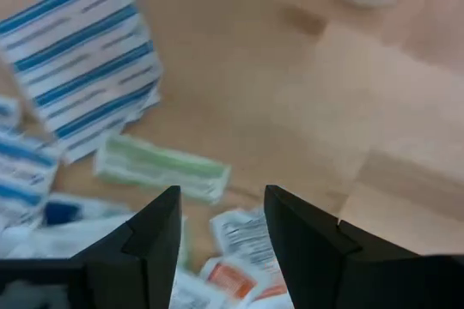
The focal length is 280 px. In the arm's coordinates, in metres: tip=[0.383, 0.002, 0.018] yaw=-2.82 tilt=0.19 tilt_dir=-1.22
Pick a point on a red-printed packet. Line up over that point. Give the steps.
Red-printed packet: pixel (229, 275)
Spot straight below the gripper: (224, 182)
Offset right in the picture ≈ 0.004 m
Offset up in the picture ≈ -0.049 m
Picture right, in the arm's axes = (cos(yaw), sin(yaw)) = (cos(-2.82), sin(-2.82)) = (-0.949, -0.316)
Picture up, in the arm's axes = (-sin(yaw), cos(yaw)) = (0.316, -0.949)
Move = offset right · picture right + offset up · picture up = 0.004 · (-0.949, -0.316) + (-0.049) · (0.316, -0.949) = (-0.019, 0.045) m
Goal = tip + move = (0.383, 0.002) + (-0.019, 0.045) = (0.364, 0.047) m
Length of the move = √((-0.019)² + 0.045²) = 0.049 m
Already lined up (within 0.02 m)? 0.049 ≥ 0.02, so no
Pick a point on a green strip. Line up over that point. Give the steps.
Green strip: pixel (163, 164)
Spot straight below the gripper: (224, 182)
Offset right in the picture ≈ -0.029 m
Offset up in the picture ≈ 0.009 m
Picture right, in the arm's axes = (cos(yaw), sin(yaw)) = (cos(-2.82), sin(-2.82)) = (-0.949, -0.316)
Picture up, in the arm's axes = (-sin(yaw), cos(yaw)) = (0.316, -0.949)
Move = offset right · picture right + offset up · picture up = -0.029 · (-0.949, -0.316) + 0.009 · (0.316, -0.949) = (0.030, 0.001) m
Goal = tip + move = (0.383, 0.002) + (0.030, 0.001) = (0.413, 0.003) m
Length of the move = √(0.030² + 0.001²) = 0.030 m
Already lined up (within 0.02 m)? 0.030 ≥ 0.02, so no
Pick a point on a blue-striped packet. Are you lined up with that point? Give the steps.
Blue-striped packet: pixel (81, 69)
Spot straight below the gripper: (224, 182)
Offset right in the picture ≈ -0.065 m
Offset up in the picture ≈ 0.052 m
Picture right, in the arm's axes = (cos(yaw), sin(yaw)) = (cos(-2.82), sin(-2.82)) = (-0.949, -0.316)
Picture up, in the arm's axes = (-sin(yaw), cos(yaw)) = (0.316, -0.949)
Move = offset right · picture right + offset up · picture up = -0.065 · (-0.949, -0.316) + 0.052 · (0.316, -0.949) = (0.078, -0.029) m
Goal = tip + move = (0.383, 0.002) + (0.078, -0.029) = (0.461, -0.027) m
Length of the move = √(0.078² + (-0.029)²) = 0.083 m
Lined up (within 0.02 m)? 0.083 ≥ 0.02, so no
